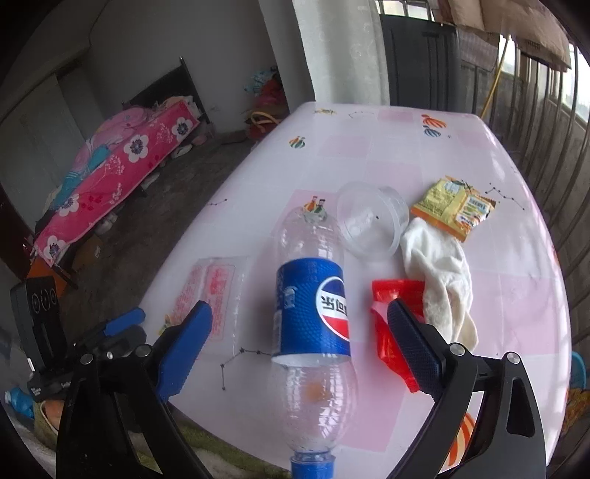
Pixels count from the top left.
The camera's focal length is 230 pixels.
**If the photo were rotated a quarter turn clockwise, would the yellow snack packet at (453, 206) end up nearer the bottom or top?**
bottom

**Where, right or left, would the yellow snack packet at (453, 206) be in a left-right mirrored copy of the picture?**
left

